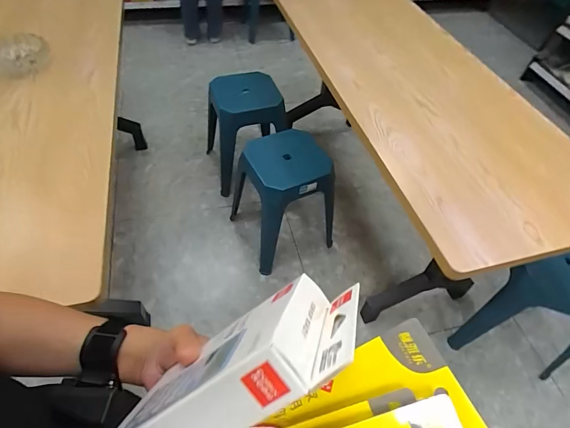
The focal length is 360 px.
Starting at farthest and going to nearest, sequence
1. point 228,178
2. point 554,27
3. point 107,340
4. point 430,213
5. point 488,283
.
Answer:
point 554,27, point 228,178, point 488,283, point 430,213, point 107,340

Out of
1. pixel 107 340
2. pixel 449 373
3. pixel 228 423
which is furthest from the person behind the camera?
pixel 107 340

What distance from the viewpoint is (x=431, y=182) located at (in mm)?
973

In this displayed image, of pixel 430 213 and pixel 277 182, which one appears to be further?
pixel 277 182

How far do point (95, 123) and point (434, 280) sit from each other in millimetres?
1237

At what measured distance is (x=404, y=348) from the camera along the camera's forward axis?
278mm

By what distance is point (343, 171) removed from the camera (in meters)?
2.002

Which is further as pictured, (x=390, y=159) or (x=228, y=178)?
(x=228, y=178)

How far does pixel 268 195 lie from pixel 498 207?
0.709 metres

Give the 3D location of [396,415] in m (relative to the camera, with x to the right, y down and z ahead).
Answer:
(0.075, 0.136, 0.244)

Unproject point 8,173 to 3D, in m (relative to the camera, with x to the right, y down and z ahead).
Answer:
(-0.743, -0.108, 0.975)

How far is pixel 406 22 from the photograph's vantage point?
130.7 cm

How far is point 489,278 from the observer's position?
1.542 metres

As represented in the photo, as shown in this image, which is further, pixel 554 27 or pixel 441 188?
pixel 554 27

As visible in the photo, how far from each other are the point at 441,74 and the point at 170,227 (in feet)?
4.270

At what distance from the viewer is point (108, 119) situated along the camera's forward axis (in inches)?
37.55

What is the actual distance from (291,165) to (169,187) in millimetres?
741

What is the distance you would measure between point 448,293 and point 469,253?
816mm

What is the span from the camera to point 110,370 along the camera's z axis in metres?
0.346

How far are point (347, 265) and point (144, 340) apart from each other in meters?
1.308

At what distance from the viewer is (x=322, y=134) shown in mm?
2127

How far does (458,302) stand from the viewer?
157.8 cm

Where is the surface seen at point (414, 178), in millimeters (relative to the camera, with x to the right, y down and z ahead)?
(352, -96, 986)
